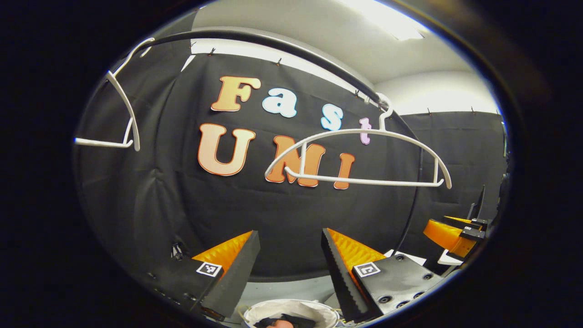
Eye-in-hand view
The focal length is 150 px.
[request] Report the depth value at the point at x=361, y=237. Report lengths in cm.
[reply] About 93.5 centimetres.
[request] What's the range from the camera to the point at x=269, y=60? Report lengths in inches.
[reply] The point at x=269, y=60 sits about 29.1 inches away.
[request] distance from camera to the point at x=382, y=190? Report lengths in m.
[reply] About 0.912 metres.
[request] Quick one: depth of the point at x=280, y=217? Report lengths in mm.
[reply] I'd say 772 millimetres.
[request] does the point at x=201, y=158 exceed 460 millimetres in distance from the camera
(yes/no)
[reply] yes
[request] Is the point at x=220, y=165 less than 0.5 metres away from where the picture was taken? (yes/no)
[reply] no
